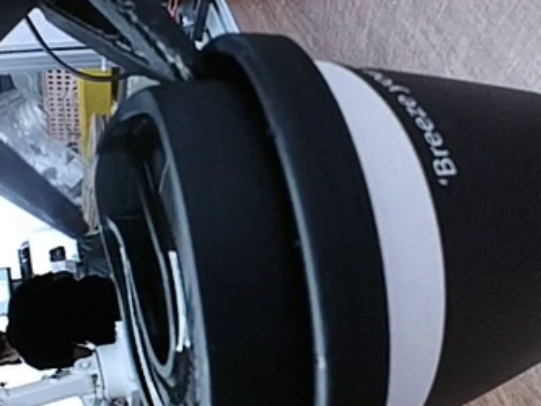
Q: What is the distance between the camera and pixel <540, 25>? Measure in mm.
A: 152
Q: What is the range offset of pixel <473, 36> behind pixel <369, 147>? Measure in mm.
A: 106
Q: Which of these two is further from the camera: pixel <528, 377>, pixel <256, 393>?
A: pixel <528, 377>
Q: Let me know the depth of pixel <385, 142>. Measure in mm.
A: 76
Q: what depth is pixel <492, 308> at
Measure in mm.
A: 79
